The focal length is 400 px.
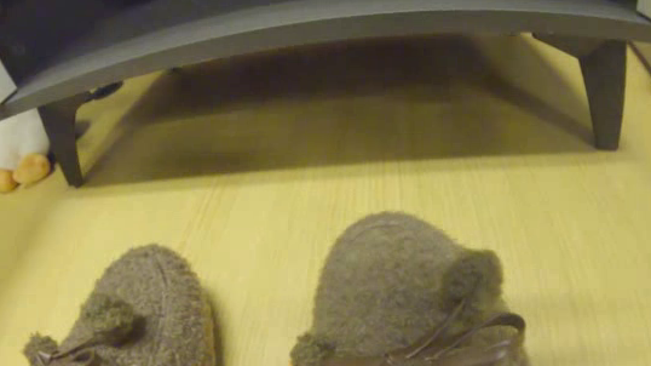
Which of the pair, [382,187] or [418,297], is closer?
[418,297]

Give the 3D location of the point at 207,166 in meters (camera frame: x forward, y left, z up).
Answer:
(0.304, 0.096, 0.016)

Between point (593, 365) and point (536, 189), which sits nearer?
point (593, 365)

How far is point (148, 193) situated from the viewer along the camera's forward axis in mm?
291

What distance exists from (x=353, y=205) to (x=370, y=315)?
0.432 ft

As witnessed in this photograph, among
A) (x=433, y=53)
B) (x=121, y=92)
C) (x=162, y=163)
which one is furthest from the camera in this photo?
(x=121, y=92)

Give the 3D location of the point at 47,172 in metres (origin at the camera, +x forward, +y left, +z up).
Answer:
(0.356, 0.317, 0.020)

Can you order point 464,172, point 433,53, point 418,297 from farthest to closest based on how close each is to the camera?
point 433,53, point 464,172, point 418,297

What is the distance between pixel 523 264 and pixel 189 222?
0.220 m

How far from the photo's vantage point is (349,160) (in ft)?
0.922

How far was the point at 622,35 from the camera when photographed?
0.157 m

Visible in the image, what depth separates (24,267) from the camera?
249mm

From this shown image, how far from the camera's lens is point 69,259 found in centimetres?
24.7

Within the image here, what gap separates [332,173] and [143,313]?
17.0cm

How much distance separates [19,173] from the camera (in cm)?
33.7

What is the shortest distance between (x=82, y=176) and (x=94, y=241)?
115mm

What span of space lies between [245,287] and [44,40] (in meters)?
0.312

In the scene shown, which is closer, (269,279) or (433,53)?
(269,279)

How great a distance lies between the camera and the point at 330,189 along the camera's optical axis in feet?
0.857

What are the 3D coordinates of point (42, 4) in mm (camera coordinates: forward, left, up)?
(249, 264, 198)

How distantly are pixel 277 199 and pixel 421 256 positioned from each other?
143 millimetres

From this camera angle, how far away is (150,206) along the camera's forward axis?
278 millimetres

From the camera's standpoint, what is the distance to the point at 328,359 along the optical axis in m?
0.111
